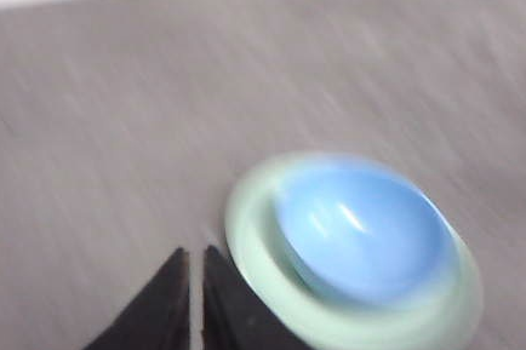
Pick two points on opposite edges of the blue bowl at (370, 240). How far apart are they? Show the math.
Physical size ≈ 12.7 cm
Edges: (292, 262), (424, 196)
Apparent size = sqrt((424 - 292)^2 + (262 - 196)^2) = 148 px
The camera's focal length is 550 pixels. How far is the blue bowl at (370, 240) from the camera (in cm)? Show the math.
Distance from the camera = focal length * physical size / apparent size = 550 * 12.7 / 148 = 47.2 cm
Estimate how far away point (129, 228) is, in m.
0.495
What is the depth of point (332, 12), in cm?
82.8
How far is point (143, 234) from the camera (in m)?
0.490
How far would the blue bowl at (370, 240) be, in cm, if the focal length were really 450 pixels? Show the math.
Distance from the camera = focal length * physical size / apparent size = 450 * 12.7 / 148 = 38.6 cm
